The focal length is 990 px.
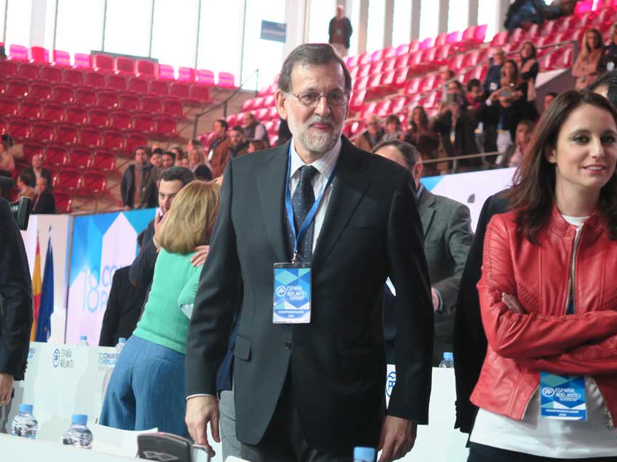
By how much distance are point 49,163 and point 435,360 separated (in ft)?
40.4

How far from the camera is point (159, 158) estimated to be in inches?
493

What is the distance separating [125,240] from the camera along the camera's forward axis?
10211 millimetres

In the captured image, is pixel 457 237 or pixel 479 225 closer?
pixel 479 225

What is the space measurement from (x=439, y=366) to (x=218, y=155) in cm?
788

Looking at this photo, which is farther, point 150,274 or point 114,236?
point 114,236

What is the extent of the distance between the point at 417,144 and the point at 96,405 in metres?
5.18

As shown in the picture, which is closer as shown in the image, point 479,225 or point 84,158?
point 479,225

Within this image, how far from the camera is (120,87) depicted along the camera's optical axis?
18.5m

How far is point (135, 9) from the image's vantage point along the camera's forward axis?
21437 millimetres

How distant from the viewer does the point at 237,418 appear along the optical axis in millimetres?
2359

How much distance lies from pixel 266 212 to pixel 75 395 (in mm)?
3385

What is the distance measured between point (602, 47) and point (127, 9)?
13749 mm

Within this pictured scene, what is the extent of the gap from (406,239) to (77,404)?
3.50 meters

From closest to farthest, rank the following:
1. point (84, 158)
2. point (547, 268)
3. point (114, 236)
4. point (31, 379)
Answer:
point (547, 268), point (31, 379), point (114, 236), point (84, 158)

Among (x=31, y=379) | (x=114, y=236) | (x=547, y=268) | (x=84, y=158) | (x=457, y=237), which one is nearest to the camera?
(x=547, y=268)

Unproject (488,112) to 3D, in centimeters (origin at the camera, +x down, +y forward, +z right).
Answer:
(-113, 950, 173)

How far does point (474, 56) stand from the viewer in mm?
15425

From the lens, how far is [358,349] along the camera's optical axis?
2284mm

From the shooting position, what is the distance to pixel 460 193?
691 cm

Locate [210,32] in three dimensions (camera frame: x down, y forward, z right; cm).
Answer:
(-436, 2178, -214)

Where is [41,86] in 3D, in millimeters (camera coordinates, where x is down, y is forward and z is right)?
(-2522, 17351, -4656)

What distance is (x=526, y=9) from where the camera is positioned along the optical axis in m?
14.8
